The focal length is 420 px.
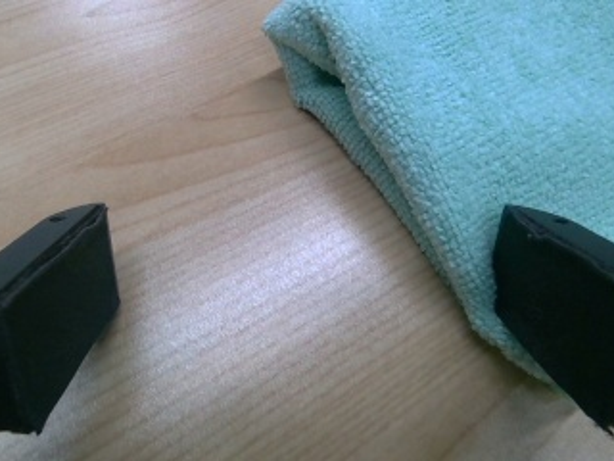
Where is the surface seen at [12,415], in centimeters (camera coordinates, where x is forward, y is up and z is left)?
(5.8, -2.8, 4.4)

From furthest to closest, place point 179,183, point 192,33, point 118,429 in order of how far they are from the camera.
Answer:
point 192,33
point 179,183
point 118,429

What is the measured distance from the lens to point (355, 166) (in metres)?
0.119

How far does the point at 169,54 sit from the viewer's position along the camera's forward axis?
12.8cm

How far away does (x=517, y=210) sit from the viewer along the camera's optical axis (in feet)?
0.284

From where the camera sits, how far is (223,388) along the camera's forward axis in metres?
0.090

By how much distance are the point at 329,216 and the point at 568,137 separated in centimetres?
6.2

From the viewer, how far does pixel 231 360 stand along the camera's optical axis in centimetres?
9.2

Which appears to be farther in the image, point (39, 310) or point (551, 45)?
point (551, 45)

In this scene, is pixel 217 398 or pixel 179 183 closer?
pixel 217 398

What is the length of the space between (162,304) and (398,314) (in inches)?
2.21

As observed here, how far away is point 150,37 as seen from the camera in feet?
0.428

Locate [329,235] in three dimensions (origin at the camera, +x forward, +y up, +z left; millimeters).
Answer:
(108, -1, -5)

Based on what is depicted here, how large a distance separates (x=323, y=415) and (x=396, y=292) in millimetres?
34

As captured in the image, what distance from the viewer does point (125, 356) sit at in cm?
9.0

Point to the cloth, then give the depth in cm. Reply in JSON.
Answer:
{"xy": [484, 106], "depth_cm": 10.5}

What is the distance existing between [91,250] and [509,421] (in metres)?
0.095

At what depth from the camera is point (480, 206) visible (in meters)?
0.091
